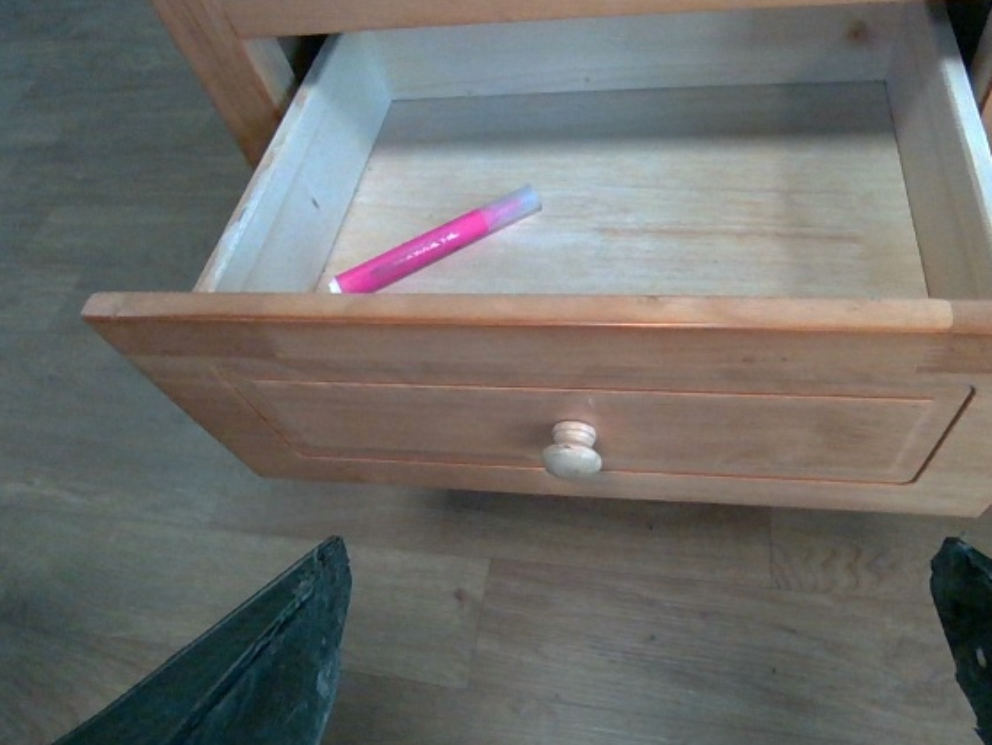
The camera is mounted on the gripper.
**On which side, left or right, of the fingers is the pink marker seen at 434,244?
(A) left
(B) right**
A

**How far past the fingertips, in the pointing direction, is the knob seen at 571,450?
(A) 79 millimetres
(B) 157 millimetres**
B

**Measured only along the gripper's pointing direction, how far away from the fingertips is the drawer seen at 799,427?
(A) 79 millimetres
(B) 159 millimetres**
B

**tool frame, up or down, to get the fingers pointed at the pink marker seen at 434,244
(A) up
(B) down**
B

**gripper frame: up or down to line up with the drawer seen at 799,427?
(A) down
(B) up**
A

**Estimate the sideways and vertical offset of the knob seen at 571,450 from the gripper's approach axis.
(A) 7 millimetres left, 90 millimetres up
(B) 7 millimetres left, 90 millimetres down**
B

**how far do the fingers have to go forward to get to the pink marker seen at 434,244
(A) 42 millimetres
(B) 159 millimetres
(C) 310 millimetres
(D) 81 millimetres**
C

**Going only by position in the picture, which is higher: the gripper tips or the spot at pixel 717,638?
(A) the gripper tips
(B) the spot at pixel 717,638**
A

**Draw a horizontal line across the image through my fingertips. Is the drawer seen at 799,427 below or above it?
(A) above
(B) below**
A

